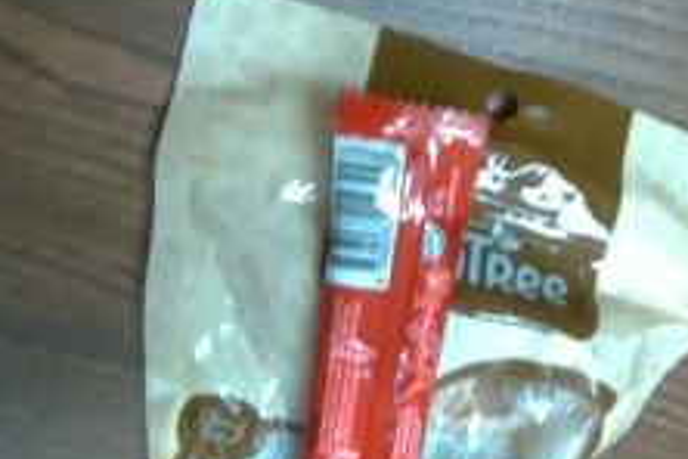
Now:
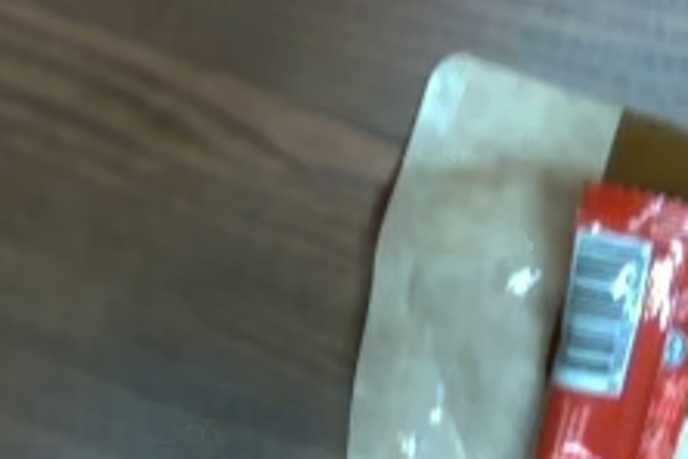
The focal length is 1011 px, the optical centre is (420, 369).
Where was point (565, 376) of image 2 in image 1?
[336, 275]
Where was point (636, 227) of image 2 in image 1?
[390, 132]
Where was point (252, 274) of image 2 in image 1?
[37, 197]
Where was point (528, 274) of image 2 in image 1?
[300, 184]
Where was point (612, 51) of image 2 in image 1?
out of view
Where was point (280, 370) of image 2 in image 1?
[73, 290]
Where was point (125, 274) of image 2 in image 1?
out of view
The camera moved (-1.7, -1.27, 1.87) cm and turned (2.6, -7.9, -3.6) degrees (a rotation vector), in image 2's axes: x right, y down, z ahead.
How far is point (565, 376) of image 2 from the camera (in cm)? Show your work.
In image 1: (336, 275)
Lens distortion: small
Without the rotation = (336, 275) rotated by (-2.6, 7.9, 3.6) degrees = (480, 321)
Shift in x = 480 - 565 = -85 px
Pixels from centre = 480 - 420 = 60 px
Depth = (focal length * move right - pixels from centre * move ahead) / shift = (1011 * (-1.7) - 60 * 1.87) / (-85) = (-1718.7 - 112.2) / (-85) = -1830.9 / (-85) = 21.5 cm
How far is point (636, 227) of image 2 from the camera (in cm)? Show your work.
In image 1: (390, 132)
Lens distortion: small
Without the rotation = (390, 132) rotated by (-2.6, 7.9, 3.6) degrees = (543, 182)
Shift in x = 543 - 636 = -93 px
Pixels from centre = 543 - 420 = 123 px
Depth = (focal length * move right - pixels from centre * move ahead) / shift = (1011 * (-1.7) - 123 * 1.87) / (-93) = (-1718.7 - 230.01) / (-93) = -1948.71 / (-93) = 21.0 cm
